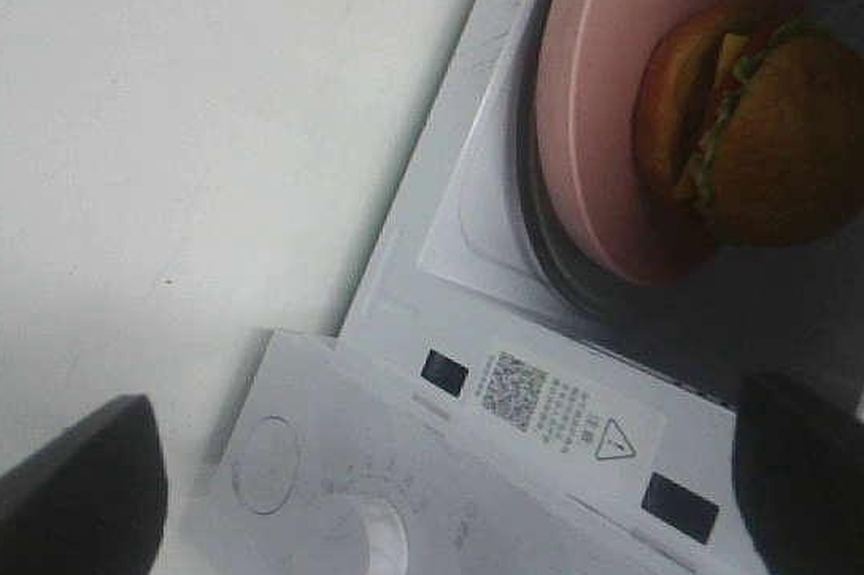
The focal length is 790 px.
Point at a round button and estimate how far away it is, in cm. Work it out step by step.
Position in the image: (264, 472)
Opposite edges: (249, 507), (287, 423)
Size in the image = sqrt((287 - 249)**2 + (507 - 423)**2) = 92 px
Real size ~ 3.4 cm
Depth = focal length * real size / size in the image = 790 * 3.4 / 92 = 29.2 cm
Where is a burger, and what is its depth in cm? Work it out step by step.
Position in the image: (761, 126)
Opposite edges: (746, 243), (776, 23)
Size in the image = sqrt((776 - 746)**2 + (243 - 23)**2) = 222 px
Real size ~ 10.1 cm
Depth = focal length * real size / size in the image = 790 * 10.1 / 222 = 35.9 cm
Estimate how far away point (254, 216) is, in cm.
32.7
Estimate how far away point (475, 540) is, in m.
0.24
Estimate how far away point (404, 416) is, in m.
0.27
